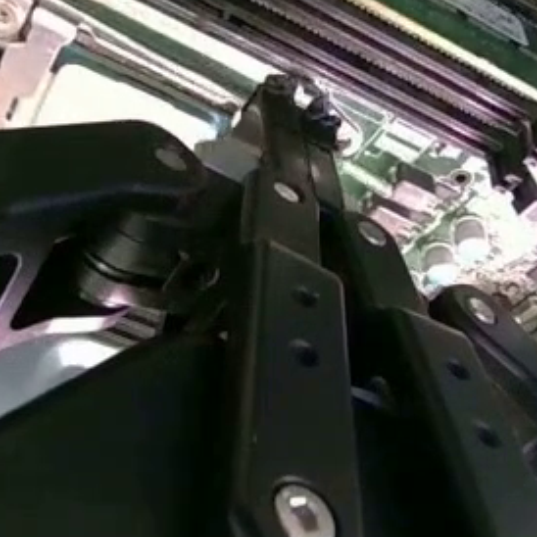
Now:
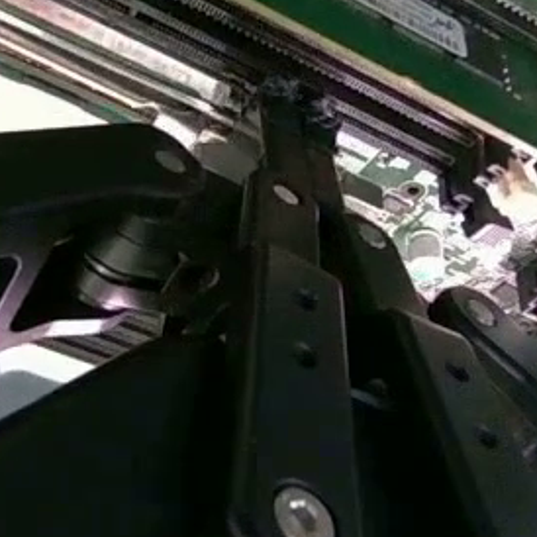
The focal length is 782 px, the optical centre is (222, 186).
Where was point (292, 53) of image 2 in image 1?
[362, 52]
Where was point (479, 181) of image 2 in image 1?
[527, 162]
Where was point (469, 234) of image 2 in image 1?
[519, 210]
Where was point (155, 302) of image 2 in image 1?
on the gripper
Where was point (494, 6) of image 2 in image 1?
out of view
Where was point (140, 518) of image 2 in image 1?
on the gripper
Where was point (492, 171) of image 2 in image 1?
out of view
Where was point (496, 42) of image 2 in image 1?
out of view
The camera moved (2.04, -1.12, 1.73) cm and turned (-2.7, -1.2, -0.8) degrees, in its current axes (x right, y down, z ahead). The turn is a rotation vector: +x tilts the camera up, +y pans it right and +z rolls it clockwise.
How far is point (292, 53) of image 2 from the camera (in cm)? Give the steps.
In image 1: (362, 52)
Lens distortion: small
With the camera's turn undone = (362, 52) rotated by (2.7, 1.2, 0.8) degrees = (382, 15)
Shift in x = 382 - 292 = 90 px
Pixels from centre = 382 - 222 = 160 px
Depth = (focal length × move right - pixels from centre × move ahead) / shift = (782 × 2.04 - 160 × 1.73) / 90 = (1595.28 - 276.8) / 90 = 1318.48 / 90 = 14.6 cm
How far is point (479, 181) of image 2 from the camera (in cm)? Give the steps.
In image 1: (527, 162)
Lens distortion: small
With the camera's turn undone = (527, 162) rotated by (2.7, 1.2, 0.8) degrees = (547, 129)
Shift in x = 547 - 479 = 68 px
Pixels from centre = 547 - 222 = 325 px
Depth = (focal length × move right - pixels from centre × move ahead) / shift = (782 × 2.04 - 325 × 1.73) / 68 = (1595.28 - 562.25) / 68 = 1033.03 / 68 = 15.2 cm
